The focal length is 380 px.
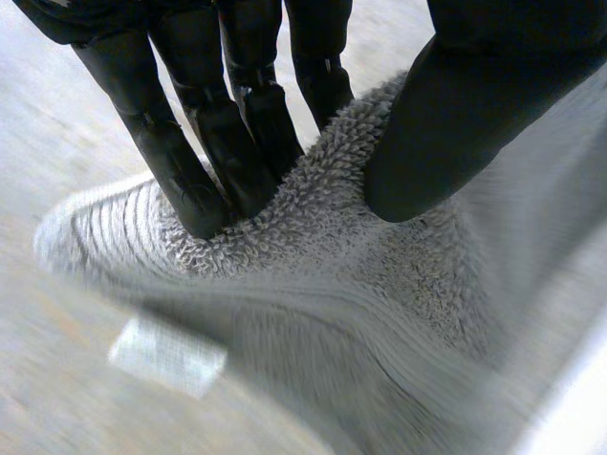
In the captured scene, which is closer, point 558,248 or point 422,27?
point 558,248

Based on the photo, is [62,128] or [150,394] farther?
[62,128]

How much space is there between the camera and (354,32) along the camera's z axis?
0.674 m

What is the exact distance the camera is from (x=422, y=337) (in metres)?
0.541

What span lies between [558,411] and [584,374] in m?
0.063

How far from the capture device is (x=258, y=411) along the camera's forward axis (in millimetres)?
514

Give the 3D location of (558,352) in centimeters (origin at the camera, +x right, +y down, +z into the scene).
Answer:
(37.1, 18.2, 53.8)

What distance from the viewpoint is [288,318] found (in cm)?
54.6

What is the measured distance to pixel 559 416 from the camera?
0.492 meters

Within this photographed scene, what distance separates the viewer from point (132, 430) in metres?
0.506

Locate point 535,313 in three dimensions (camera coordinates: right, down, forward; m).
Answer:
(0.346, 0.128, 0.552)

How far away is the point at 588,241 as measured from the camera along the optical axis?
581 mm

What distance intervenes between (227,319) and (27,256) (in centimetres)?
32.2

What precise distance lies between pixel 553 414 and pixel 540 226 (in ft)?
0.893

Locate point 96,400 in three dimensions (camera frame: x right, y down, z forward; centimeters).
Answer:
(-28.8, 24.0, 51.5)

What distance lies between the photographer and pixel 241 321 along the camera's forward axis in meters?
0.543

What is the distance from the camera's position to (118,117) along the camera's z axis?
631mm

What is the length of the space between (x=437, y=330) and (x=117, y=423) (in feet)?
1.534

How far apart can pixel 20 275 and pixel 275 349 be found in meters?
0.397

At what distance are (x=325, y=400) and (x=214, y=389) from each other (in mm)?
155
